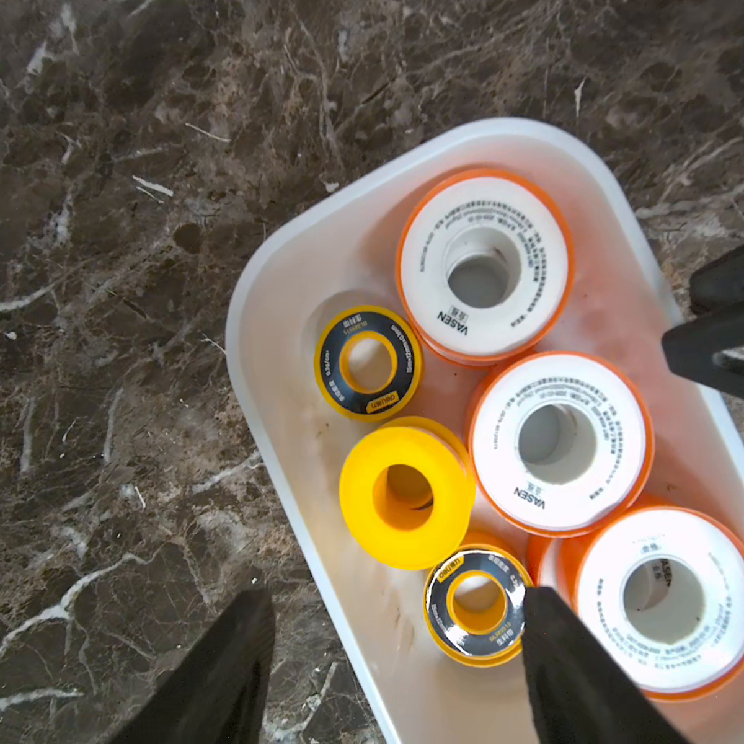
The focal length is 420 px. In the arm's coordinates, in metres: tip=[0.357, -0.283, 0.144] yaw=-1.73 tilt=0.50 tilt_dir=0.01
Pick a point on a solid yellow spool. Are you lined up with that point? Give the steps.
Solid yellow spool: pixel (409, 531)
Going straight down, the gripper lands at: (413, 490)
Gap right in the picture ≈ -0.001 m
Gap up in the picture ≈ -0.011 m
Picture right, in the arm's axes = (cos(yaw), sin(yaw)) = (cos(-1.73), sin(-1.73)) = (-0.159, -0.987)
Picture up, in the arm's axes = (-sin(yaw), cos(yaw)) = (0.987, -0.159)
Move = gap right × picture right + gap up × picture up = -0.001 × (-0.159, -0.987) + (-0.011) × (0.987, -0.159) = (-0.011, 0.003) m
Goal = tip + move = (0.357, -0.283) + (-0.011, 0.003) = (0.346, -0.280) m
Length of the move = √((-0.011)² + 0.003²) = 0.011 m
Lined up (within 0.02 m)? 0.011 < 0.02, so yes
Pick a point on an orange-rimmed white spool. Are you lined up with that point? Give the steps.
Orange-rimmed white spool: pixel (483, 256)
Going straight down, the gripper lands at: (413, 490)
Gap right in the picture ≈ 0.032 m
Gap up in the picture ≈ 0.101 m
Picture right, in the arm's axes = (cos(yaw), sin(yaw)) = (cos(-1.73), sin(-1.73)) = (-0.159, -0.987)
Picture up, in the arm's axes = (-sin(yaw), cos(yaw)) = (0.987, -0.159)
Move = gap right × picture right + gap up × picture up = 0.032 × (-0.159, -0.987) + 0.101 × (0.987, -0.159) = (0.095, -0.048) m
Goal = tip + move = (0.357, -0.283) + (0.095, -0.048) = (0.452, -0.331) m
Length of the move = √(0.095² + (-0.048)²) = 0.106 m
Lined up (within 0.02 m)? 0.106 ≥ 0.02, so no
